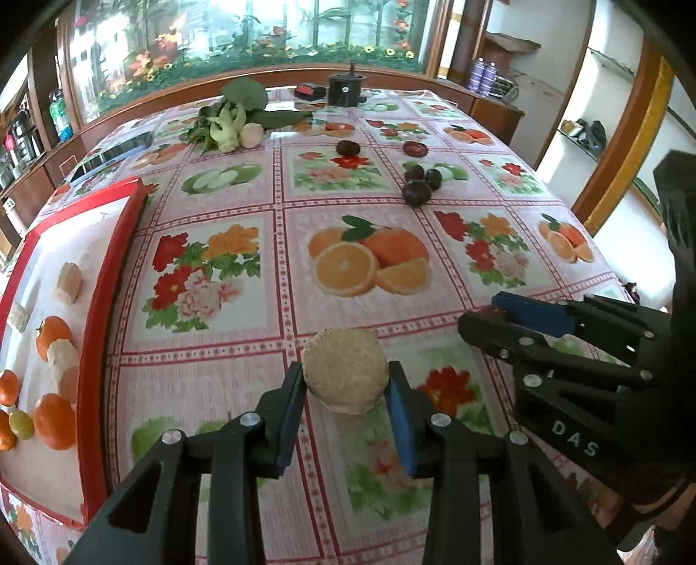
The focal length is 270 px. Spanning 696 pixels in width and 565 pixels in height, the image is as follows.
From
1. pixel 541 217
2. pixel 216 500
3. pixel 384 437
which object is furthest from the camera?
pixel 541 217

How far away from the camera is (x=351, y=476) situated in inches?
4.35

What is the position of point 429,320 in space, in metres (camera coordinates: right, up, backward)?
(0.054, -0.013, -0.165)

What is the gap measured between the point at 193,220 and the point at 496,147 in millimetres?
438

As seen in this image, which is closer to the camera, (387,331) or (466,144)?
(387,331)

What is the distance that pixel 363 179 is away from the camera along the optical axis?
246 millimetres

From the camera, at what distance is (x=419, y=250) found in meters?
0.198

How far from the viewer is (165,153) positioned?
27.3 cm

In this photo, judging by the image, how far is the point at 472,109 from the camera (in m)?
1.004

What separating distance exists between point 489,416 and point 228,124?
0.371 metres

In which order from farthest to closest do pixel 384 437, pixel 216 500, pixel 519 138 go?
pixel 519 138, pixel 384 437, pixel 216 500

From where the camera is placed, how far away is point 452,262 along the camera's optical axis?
7.69 inches

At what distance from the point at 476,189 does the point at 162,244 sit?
0.323 meters

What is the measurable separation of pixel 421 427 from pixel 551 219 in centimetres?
31.7

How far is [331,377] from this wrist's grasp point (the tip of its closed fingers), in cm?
3.4

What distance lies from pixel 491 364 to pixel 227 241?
0.205 metres

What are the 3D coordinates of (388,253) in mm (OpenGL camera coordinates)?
(33, 34, -192)

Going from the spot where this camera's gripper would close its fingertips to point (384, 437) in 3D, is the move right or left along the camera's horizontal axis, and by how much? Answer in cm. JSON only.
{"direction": "right", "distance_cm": 2.1}

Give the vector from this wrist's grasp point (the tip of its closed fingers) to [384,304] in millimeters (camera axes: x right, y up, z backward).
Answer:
(26, 31, -37)

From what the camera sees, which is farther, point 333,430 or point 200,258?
point 200,258

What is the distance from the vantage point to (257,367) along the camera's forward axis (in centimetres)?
13.7

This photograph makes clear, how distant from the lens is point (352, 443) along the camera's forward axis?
4.74 inches

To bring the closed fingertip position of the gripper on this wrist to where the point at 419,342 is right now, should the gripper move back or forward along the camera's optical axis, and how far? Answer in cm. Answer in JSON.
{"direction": "forward", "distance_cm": 2.5}

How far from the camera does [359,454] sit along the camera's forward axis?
11.8 cm

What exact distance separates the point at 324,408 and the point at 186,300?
0.111m

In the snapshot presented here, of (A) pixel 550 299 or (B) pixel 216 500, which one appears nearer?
(B) pixel 216 500

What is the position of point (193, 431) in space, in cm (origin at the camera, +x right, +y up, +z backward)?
(-8.0, -7.0, -11.3)
